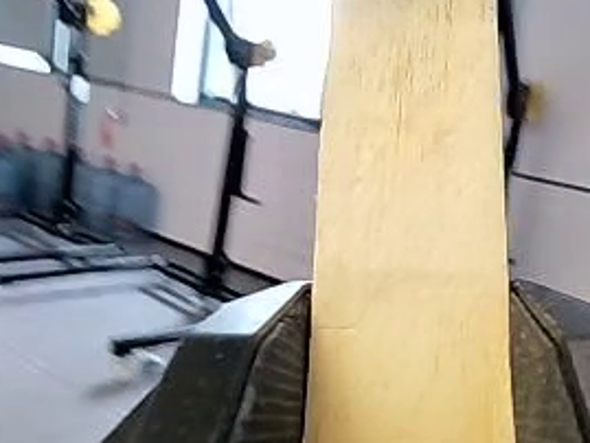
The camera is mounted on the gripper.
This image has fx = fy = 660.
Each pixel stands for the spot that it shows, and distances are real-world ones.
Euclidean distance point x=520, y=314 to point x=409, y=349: 0.7 inches.
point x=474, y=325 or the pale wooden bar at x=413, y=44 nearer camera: Point x=474, y=325.
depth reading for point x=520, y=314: 3.5 inches.
